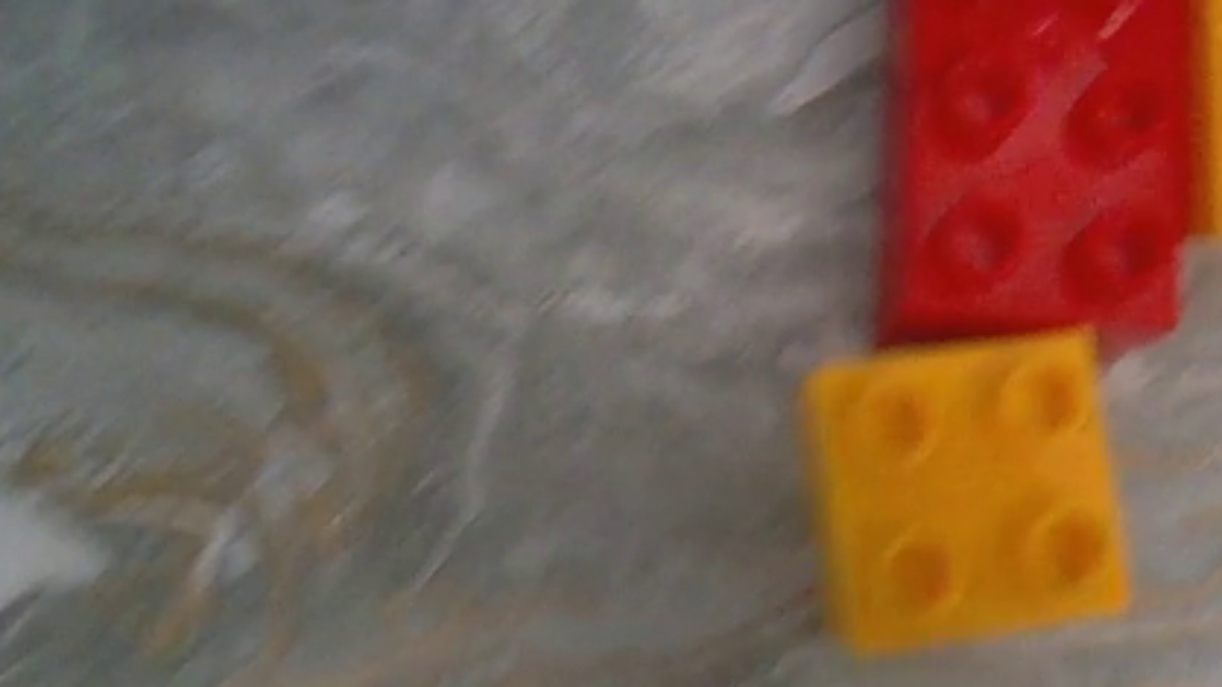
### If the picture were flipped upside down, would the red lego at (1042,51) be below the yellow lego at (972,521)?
yes

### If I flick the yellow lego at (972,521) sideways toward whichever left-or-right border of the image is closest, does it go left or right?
right

